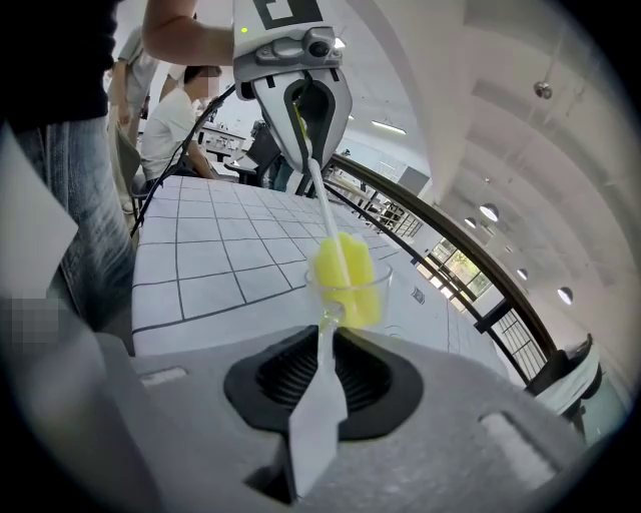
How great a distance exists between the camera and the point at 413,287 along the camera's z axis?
42.4 centimetres

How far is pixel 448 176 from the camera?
3.405 meters

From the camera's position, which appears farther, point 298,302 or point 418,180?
point 418,180

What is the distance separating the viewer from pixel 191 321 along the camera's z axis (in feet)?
0.362

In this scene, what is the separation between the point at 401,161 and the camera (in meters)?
3.993

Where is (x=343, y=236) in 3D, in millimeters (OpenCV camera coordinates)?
(17, -12, 128)

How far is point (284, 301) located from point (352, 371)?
0.128 metres

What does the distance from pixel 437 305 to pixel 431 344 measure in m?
0.224

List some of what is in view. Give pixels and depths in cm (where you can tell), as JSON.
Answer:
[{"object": "brush", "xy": [345, 270], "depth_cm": 12.5}, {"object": "cup", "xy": [386, 285]}]

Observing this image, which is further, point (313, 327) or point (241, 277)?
point (241, 277)

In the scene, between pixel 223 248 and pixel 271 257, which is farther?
pixel 271 257

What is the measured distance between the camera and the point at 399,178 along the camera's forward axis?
4236 millimetres

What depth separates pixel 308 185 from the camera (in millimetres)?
1240

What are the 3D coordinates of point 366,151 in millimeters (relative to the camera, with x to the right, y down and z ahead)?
(1504, -3490, 4637)

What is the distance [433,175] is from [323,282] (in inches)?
180.12

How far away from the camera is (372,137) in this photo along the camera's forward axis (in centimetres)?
422.8

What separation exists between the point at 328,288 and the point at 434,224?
778 mm

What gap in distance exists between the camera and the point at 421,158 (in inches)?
136.61
